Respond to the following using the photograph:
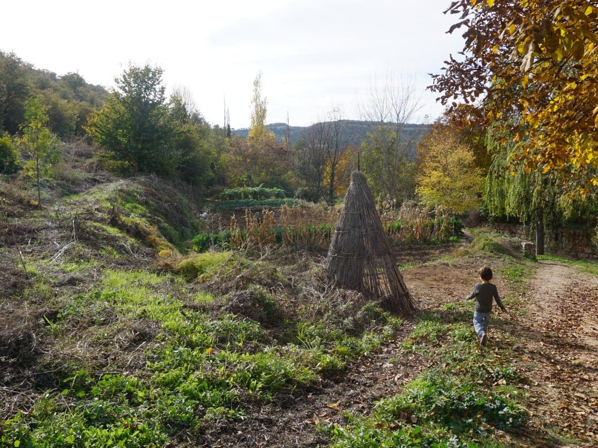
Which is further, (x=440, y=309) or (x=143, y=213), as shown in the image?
(x=143, y=213)

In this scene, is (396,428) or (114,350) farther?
(114,350)

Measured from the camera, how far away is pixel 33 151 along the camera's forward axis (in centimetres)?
1028

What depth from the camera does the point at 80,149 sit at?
20.3 m

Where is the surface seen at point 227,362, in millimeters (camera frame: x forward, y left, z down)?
(4040, 735, 1419)

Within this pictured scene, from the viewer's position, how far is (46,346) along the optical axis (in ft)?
12.3

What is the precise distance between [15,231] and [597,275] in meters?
14.1

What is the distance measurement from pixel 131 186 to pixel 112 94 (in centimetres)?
613

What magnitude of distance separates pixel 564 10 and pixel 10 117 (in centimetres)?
2403

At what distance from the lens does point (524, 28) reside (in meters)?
2.80

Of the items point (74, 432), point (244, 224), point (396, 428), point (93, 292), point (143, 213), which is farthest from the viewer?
point (244, 224)

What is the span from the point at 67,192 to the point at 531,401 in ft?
43.4

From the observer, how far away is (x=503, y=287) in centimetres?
898

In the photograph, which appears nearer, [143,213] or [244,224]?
[143,213]

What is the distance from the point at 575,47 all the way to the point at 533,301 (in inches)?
249

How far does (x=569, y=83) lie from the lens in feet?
13.2

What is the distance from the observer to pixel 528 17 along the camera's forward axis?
344 cm

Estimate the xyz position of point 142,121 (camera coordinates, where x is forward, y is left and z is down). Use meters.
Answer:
(17.60, 6.98, -4.58)

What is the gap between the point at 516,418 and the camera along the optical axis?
3.35m

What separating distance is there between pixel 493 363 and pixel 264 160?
27.4 meters

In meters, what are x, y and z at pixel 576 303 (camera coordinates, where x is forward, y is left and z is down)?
(7.87, -5.66, 1.62)

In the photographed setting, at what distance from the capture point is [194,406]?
3289 millimetres

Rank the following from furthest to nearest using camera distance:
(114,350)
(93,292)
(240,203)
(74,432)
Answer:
(240,203), (93,292), (114,350), (74,432)
